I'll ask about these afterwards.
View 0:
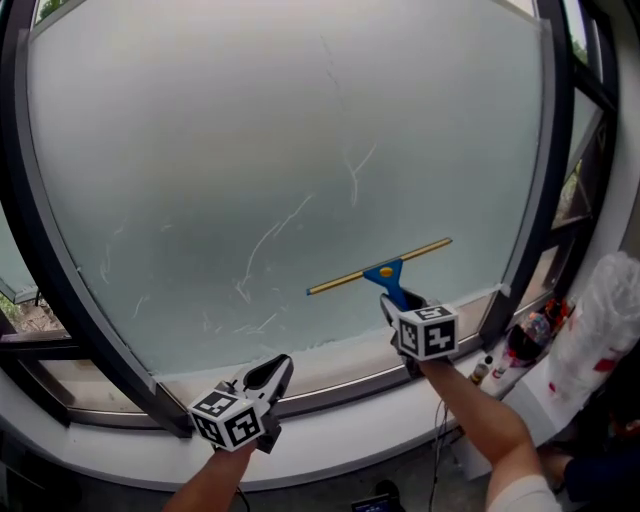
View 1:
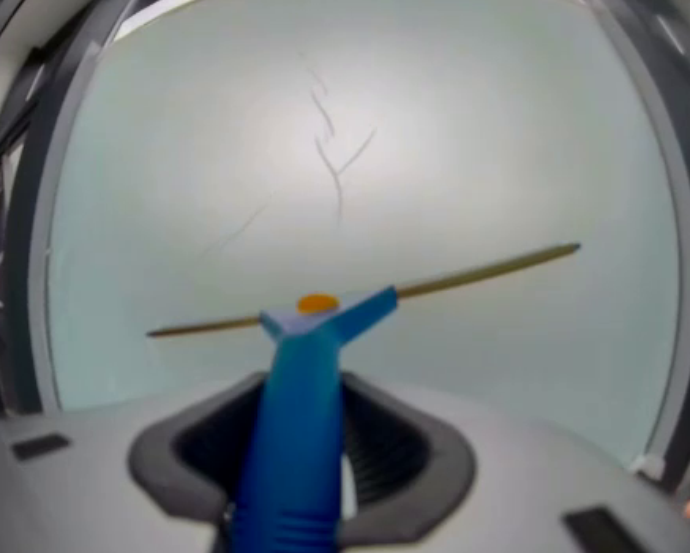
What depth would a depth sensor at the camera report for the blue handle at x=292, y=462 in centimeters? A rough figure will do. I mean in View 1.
~5 centimetres.
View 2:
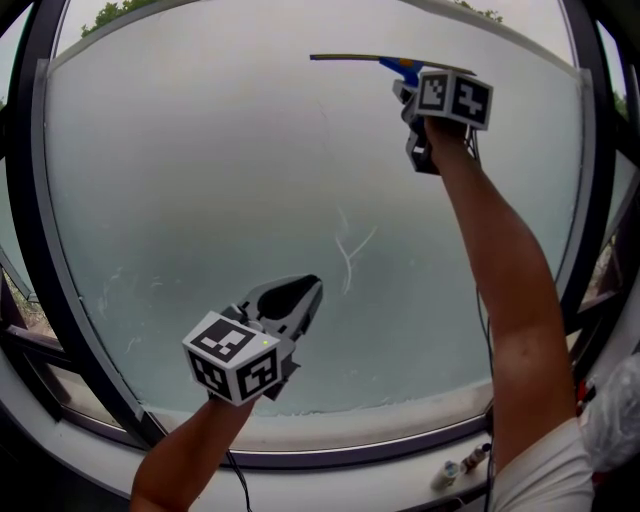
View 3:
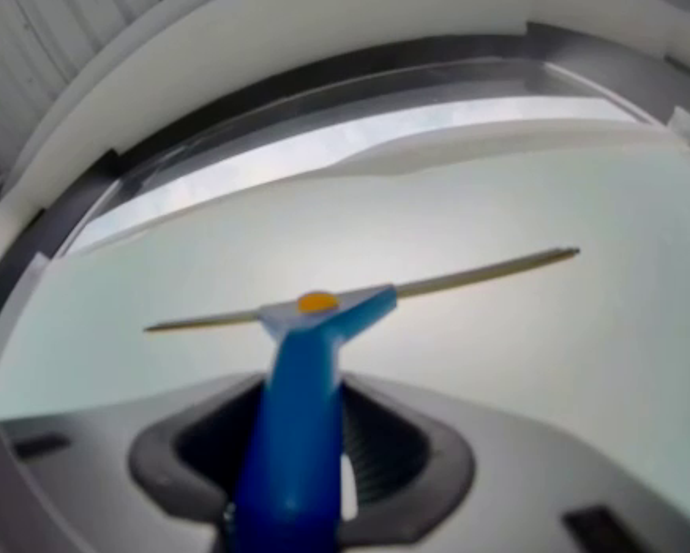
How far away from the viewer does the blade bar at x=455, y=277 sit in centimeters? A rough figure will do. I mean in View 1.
~31 centimetres.
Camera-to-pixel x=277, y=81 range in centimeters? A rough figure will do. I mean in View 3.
~57 centimetres.
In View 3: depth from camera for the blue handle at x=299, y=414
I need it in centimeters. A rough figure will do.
~7 centimetres.
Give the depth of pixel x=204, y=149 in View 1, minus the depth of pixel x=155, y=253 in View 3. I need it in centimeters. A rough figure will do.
7 centimetres.
